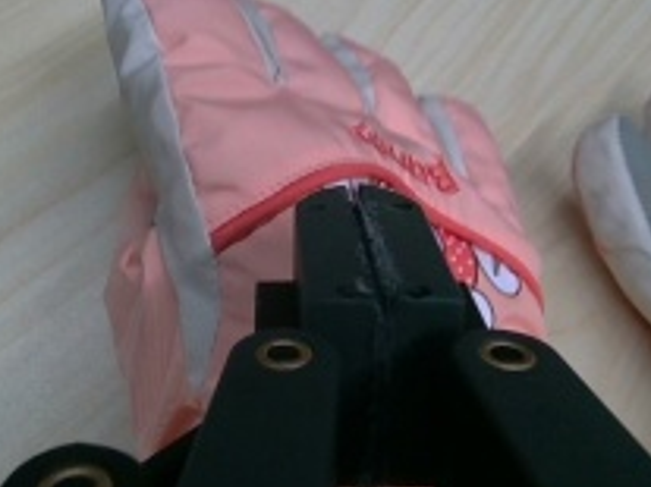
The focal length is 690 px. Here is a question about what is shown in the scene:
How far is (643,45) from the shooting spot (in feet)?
0.841

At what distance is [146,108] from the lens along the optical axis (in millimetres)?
138

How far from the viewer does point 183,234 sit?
0.397 ft

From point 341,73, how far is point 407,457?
0.105 meters

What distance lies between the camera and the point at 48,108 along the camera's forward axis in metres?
0.200

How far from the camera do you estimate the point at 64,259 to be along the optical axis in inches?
7.17

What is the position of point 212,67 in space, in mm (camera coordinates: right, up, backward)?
(-25, 38, -145)

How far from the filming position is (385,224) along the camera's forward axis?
0.325 feet

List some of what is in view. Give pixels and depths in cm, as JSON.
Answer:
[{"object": "pink glove", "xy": [256, 120], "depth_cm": 13.2}]

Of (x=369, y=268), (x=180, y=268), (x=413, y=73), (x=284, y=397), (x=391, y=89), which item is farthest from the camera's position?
(x=413, y=73)

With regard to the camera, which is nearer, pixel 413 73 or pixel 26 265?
pixel 26 265

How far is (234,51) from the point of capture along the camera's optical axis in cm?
15.3

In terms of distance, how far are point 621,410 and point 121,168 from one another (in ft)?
0.513

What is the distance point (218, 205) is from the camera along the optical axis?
119 mm

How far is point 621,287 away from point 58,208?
0.167 metres

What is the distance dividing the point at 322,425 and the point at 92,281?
13.3 cm

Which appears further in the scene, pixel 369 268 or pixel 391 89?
pixel 391 89

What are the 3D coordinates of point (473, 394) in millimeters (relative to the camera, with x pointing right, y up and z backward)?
(15, -15, -70)
